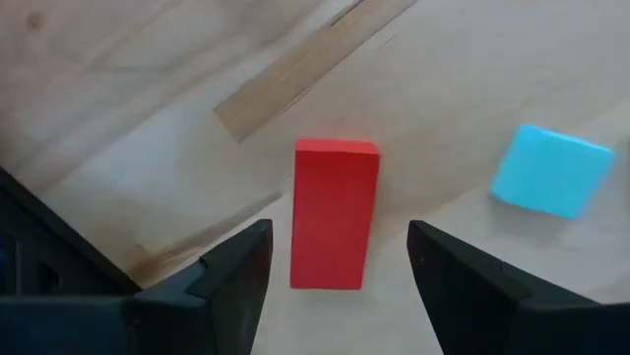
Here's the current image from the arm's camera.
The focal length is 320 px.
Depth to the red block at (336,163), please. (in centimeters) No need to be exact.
11 centimetres

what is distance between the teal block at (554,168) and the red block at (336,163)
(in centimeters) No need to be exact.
8 centimetres

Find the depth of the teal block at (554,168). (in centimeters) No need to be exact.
12 centimetres

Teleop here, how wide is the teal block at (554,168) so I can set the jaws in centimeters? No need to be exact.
4 centimetres

